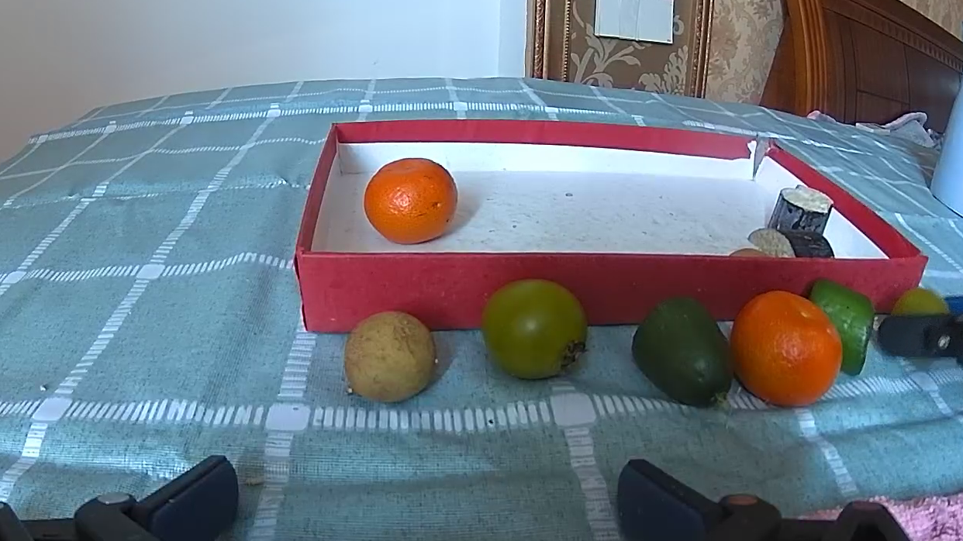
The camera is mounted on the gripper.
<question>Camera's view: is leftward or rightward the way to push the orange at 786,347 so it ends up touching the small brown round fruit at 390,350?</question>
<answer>leftward</answer>
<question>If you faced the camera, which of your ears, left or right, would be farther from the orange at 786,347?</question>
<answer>right</answer>
